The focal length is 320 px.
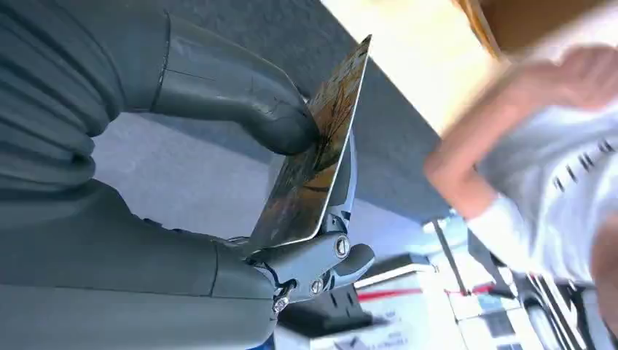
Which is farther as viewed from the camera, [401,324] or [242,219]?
[401,324]

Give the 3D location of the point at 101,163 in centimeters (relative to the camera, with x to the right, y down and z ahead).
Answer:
(-112.2, -7.2, 168.9)

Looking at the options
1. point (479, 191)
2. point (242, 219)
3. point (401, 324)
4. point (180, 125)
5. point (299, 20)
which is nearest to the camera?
point (479, 191)

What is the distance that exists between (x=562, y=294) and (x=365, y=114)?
4.309 ft

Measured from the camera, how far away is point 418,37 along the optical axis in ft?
1.257

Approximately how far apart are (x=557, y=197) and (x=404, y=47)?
1.812ft

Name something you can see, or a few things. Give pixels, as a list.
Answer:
- card (313, 153)

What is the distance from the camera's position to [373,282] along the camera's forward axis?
5776 mm

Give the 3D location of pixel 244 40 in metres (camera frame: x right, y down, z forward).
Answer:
(-0.250, -0.525, 1.207)

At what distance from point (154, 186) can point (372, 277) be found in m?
4.704

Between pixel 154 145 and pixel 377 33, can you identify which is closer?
pixel 377 33

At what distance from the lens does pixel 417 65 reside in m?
0.425

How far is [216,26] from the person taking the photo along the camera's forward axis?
1136 millimetres

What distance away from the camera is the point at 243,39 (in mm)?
1202

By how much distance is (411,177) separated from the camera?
105.44 inches

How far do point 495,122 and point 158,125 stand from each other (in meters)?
1.453

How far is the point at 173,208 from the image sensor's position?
7.645ft

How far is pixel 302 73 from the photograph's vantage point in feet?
4.638
